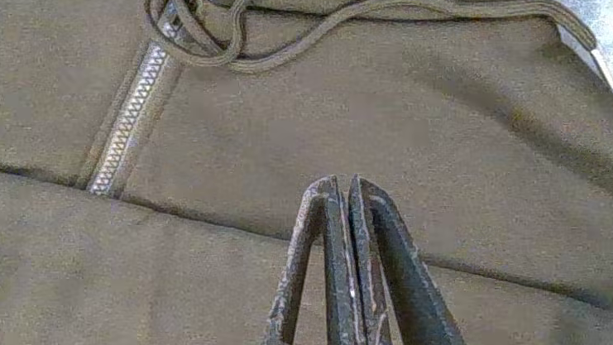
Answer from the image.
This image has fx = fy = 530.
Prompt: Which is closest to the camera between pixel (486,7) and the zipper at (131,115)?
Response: pixel (486,7)

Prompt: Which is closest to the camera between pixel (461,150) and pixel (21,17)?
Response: pixel (461,150)

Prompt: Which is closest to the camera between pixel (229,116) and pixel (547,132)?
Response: pixel (547,132)

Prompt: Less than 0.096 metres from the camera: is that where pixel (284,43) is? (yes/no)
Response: no

